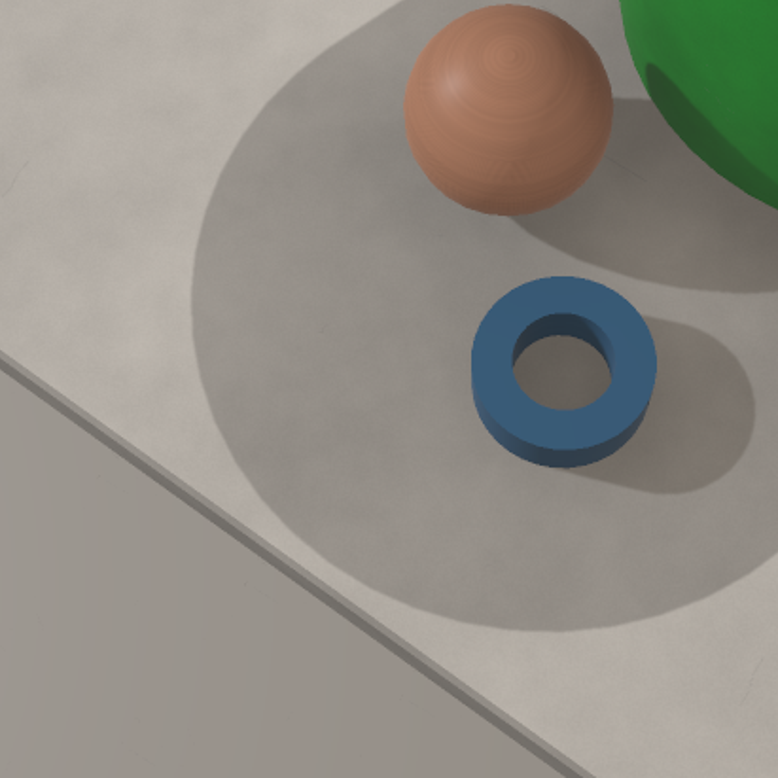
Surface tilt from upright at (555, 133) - 41 degrees
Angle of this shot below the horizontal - 70 degrees
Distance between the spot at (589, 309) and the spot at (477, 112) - 7.1 cm
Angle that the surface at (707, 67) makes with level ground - 86 degrees
